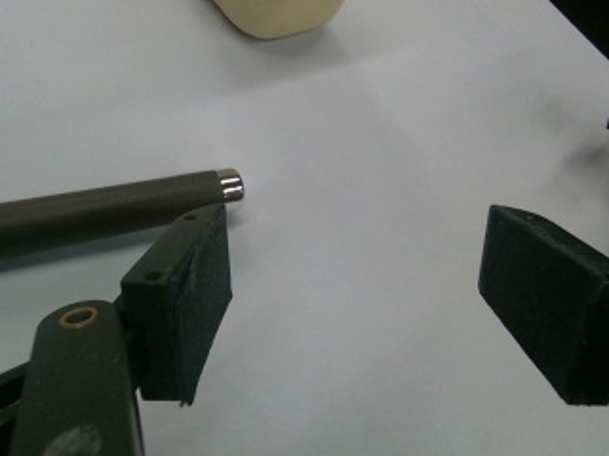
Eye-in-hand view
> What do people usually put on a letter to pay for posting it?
A postage stamp
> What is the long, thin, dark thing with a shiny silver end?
A dark rod, perhaps a pen
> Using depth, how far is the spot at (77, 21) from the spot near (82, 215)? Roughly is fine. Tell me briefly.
Just about 12 cm.
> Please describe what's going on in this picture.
A robot's gripper is open above a plain white surface. A dark rod with a shiny metal end lies on the left, and the rounded end of a beige object shows at the top. There are faint shadows on the surface, and a black edge cuts across the upper right corner.
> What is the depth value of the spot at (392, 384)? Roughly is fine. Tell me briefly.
It's 18 cm away.
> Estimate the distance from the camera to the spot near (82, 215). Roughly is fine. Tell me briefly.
Estimated at 15 cm.
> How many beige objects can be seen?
There is one beige object in view.
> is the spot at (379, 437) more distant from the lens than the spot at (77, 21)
No
